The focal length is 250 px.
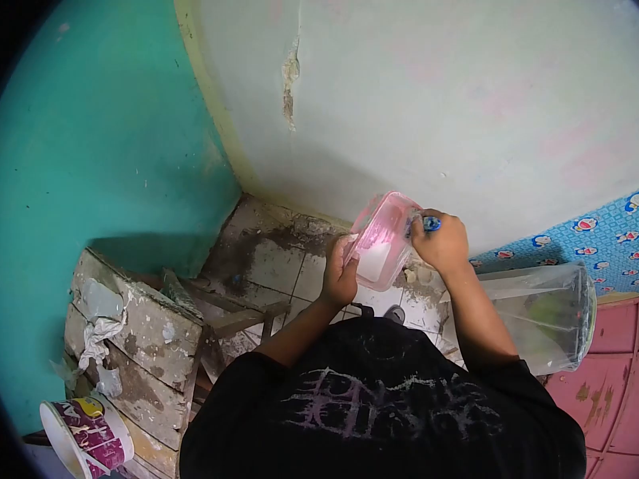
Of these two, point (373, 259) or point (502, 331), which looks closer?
point (502, 331)

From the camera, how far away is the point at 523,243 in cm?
80.8

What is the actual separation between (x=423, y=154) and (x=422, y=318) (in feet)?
3.473

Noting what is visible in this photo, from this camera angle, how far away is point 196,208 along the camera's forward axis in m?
1.018

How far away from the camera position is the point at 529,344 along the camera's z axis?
25.69 inches

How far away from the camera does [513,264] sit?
101.0 cm

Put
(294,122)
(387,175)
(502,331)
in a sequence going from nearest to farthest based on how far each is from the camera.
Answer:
(502,331)
(294,122)
(387,175)

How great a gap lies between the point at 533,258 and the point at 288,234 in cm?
135.6

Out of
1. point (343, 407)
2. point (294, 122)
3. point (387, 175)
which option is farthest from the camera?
point (387, 175)

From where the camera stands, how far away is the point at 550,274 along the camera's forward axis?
2.049 feet

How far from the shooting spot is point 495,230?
0.858m

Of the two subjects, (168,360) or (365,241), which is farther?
(365,241)

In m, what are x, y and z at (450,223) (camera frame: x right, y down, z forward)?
(0.194, -0.025, 0.329)

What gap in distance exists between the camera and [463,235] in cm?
33.9

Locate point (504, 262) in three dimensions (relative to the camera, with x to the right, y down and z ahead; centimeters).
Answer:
(98.6, 11.9, 104.5)

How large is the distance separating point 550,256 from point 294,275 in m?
1.388

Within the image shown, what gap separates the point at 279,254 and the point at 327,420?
4.083 feet

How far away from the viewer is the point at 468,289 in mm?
311

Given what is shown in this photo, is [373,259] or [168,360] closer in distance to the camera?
[168,360]

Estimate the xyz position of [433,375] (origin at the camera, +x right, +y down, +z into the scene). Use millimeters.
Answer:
(137, 169, 245)

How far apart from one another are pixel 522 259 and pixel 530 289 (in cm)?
34.5

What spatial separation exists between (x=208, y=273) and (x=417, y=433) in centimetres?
139.3

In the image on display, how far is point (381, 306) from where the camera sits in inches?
53.74
